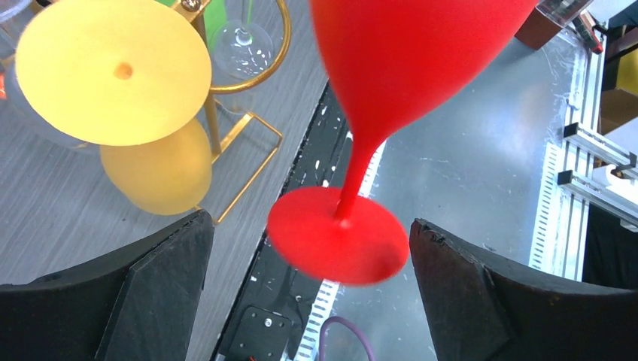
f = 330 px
What distance separates the spot at <228, 238> from the camera, in cm? Answer in a sentence.
Answer:
Its depth is about 45.8 cm.
Estimate depth: the spot at <347, 69>. [cm] Tell me briefly.
Answer:
Approximately 10.4 cm.
The spot at <429, 290> further away than the spot at <384, 304>?
Answer:
no
How far into the scene is the spot at <326, 341>, counting from the camera, in cm? Tell me briefly.
Answer:
Close to 46.5 cm.
